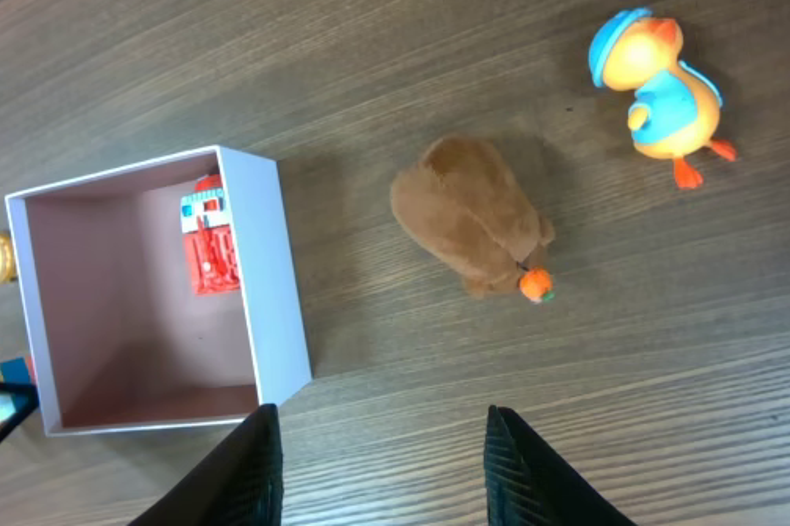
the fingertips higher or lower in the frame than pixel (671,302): Lower.
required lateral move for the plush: Right.
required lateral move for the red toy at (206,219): Left.
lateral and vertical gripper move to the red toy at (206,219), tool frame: 14 centimetres left, then 7 centimetres down.
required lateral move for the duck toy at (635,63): Right.
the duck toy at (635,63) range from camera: 33 centimetres.
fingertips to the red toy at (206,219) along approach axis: 28 centimetres.
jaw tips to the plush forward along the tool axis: 22 centimetres.
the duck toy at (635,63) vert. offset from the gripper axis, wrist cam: 4 centimetres up.
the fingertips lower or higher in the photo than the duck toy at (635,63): Lower.
